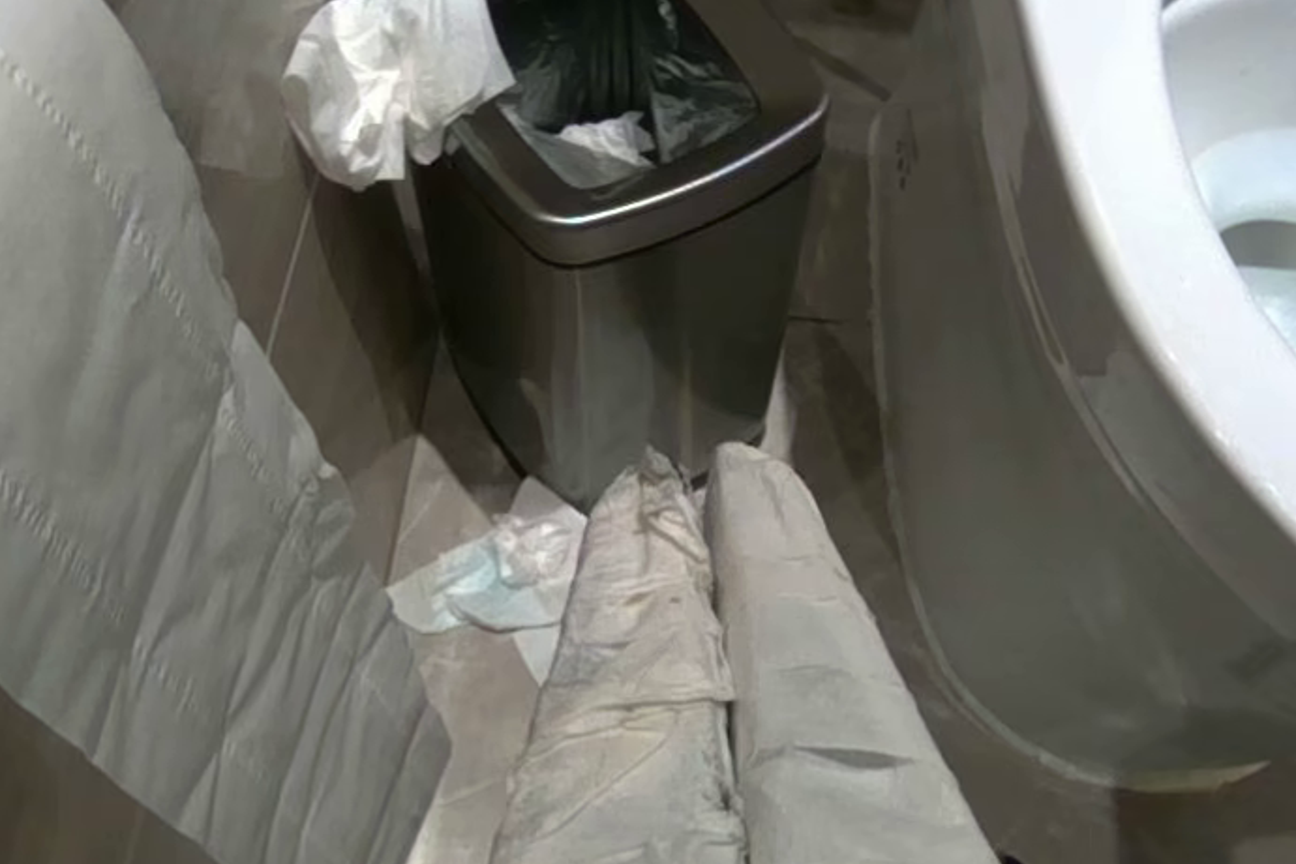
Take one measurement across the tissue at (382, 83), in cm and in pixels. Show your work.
Physical size ≈ 10.5 cm
Edges: (288, 115), (498, 45)
Size in pixels = sqrt((498 - 288)^2 + (115 - 45)^2) = 221 px
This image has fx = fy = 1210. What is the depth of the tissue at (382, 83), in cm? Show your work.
Depth = focal length * physical size / size in pixels = 1210 * 10.5 / 221 = 57.5 cm
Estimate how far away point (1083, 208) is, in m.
0.41
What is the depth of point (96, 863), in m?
0.43
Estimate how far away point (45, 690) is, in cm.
19.6
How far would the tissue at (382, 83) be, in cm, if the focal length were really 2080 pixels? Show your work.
Depth = focal length * physical size / size in pixels = 2080 * 10.5 / 221 = 98.8 cm
